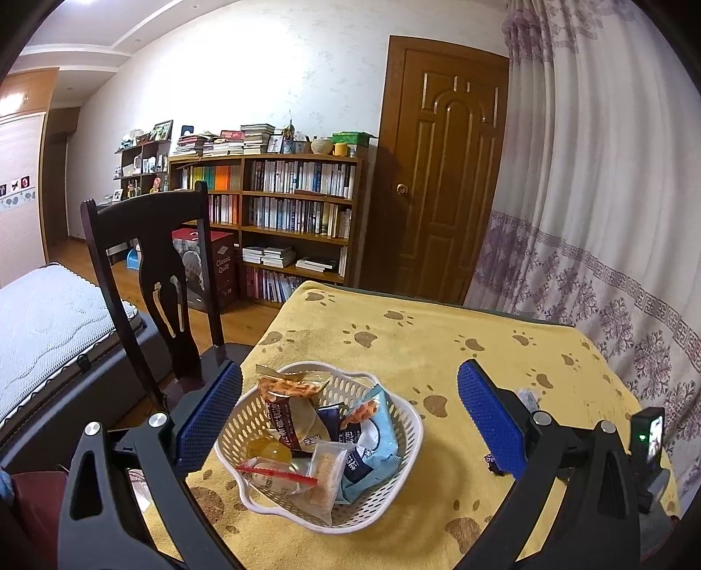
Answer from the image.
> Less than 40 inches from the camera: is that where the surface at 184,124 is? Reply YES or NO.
NO.
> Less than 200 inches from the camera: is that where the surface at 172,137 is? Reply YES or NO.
YES.
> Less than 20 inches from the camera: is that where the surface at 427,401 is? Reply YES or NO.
YES.
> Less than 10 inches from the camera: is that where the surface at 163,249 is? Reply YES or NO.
NO.
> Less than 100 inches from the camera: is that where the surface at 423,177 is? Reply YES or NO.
YES.
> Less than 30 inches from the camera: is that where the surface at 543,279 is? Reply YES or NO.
NO.
